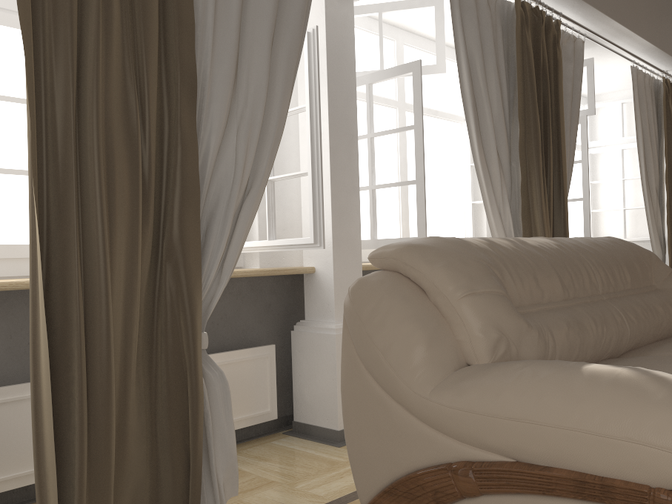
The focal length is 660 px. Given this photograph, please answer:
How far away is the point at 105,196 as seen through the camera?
1.78m

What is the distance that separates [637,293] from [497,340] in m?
1.20

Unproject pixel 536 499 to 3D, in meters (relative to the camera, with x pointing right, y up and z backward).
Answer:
(0.46, -0.57, -1.51)

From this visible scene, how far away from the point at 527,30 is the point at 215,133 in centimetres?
214

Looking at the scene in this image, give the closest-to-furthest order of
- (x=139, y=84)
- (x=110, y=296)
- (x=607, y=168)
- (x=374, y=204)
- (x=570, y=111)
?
1. (x=110, y=296)
2. (x=139, y=84)
3. (x=374, y=204)
4. (x=570, y=111)
5. (x=607, y=168)

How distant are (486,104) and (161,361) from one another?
215 cm

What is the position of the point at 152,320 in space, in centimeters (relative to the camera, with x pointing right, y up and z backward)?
(-56, -21, -201)

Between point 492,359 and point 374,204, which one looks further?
point 374,204

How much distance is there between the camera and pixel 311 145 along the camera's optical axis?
2690mm

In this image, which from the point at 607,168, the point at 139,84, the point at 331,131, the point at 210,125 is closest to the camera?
the point at 139,84

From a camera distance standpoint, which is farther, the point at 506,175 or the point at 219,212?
the point at 506,175

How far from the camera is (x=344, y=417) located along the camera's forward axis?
76.8 inches

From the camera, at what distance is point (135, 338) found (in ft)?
6.11

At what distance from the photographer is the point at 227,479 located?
7.08ft

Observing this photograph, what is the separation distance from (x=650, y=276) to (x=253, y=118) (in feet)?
6.13

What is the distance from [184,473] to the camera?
197 centimetres

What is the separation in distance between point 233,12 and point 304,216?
117 centimetres

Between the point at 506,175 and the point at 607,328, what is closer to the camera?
the point at 607,328

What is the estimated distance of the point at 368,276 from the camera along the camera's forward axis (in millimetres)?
1995

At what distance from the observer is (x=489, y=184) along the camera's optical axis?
3.36 metres

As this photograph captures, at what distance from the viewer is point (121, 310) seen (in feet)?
6.01

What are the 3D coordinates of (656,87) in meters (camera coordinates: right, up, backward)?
(2.59, 1.33, -5.27)

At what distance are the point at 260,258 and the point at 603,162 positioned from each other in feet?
14.0
